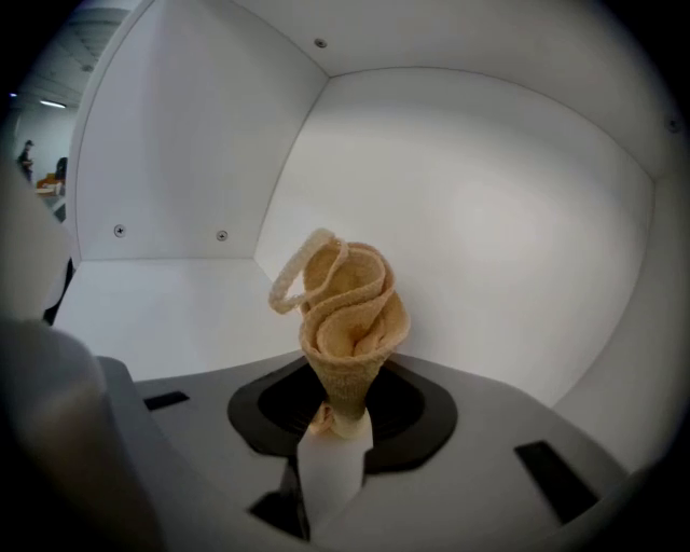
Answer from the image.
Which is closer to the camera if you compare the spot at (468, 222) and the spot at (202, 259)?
spot at (468, 222)
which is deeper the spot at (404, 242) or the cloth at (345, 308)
spot at (404, 242)
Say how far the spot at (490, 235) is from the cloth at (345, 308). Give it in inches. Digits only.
4.0
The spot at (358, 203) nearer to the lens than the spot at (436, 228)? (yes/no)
No
